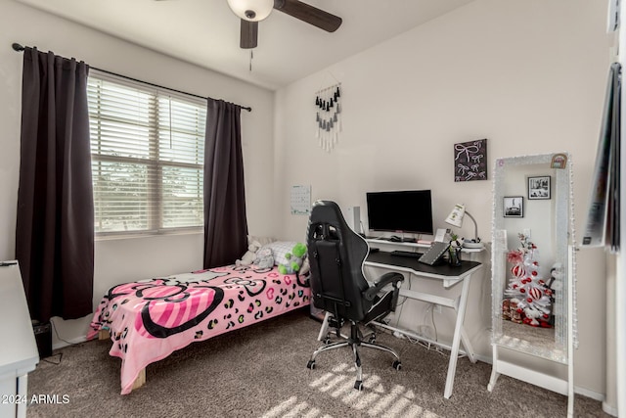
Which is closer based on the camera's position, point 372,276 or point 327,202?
point 327,202

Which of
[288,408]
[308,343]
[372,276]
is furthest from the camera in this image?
[372,276]

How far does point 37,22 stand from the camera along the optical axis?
8.22 feet

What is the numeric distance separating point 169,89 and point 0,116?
136 cm

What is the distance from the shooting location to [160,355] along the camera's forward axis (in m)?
2.12

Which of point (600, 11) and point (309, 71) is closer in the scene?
point (600, 11)

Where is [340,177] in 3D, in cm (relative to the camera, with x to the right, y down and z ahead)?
(31, -35, 341)

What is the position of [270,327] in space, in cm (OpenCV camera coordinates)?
(-42, 118, 304)

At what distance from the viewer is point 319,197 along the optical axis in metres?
3.65

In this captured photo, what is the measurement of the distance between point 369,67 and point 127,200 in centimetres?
276

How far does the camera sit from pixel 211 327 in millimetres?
2412

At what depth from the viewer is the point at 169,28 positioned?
2750 millimetres

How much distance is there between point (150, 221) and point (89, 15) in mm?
1861

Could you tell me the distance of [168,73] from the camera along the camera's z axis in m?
3.25

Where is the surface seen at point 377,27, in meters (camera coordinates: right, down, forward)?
(0.58, -1.64, 2.76)

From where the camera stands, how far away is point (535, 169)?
206 centimetres

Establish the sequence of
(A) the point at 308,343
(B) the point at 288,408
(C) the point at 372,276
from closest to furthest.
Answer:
(B) the point at 288,408, (A) the point at 308,343, (C) the point at 372,276

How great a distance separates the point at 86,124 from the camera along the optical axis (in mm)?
2650

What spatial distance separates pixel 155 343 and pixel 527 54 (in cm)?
332

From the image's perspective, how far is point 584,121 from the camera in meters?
1.96

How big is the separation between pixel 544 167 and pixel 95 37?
3.84 m

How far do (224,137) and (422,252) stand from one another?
248 centimetres

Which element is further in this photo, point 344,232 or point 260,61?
point 260,61
